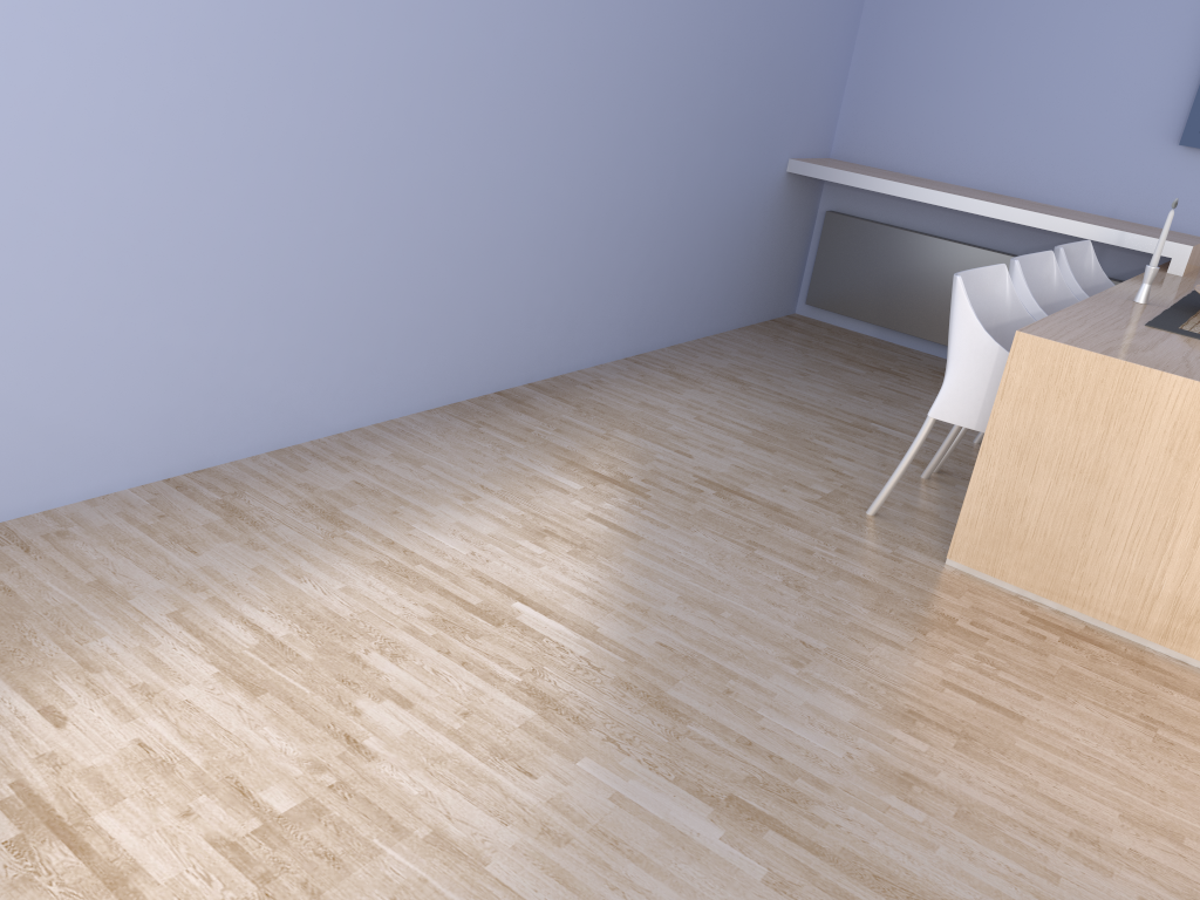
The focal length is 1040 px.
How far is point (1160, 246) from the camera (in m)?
3.388
